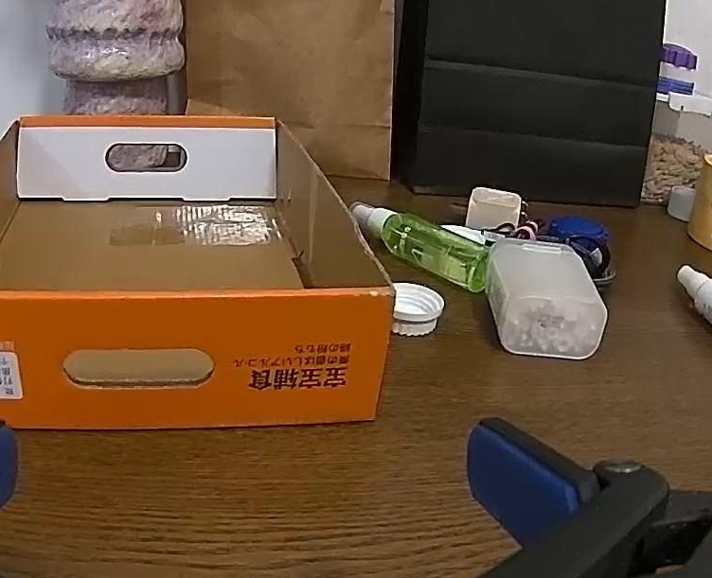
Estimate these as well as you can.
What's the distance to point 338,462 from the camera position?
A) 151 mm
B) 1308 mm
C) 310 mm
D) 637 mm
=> C
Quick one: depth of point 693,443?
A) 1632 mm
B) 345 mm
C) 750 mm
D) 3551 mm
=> B
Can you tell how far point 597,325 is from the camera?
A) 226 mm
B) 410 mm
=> B
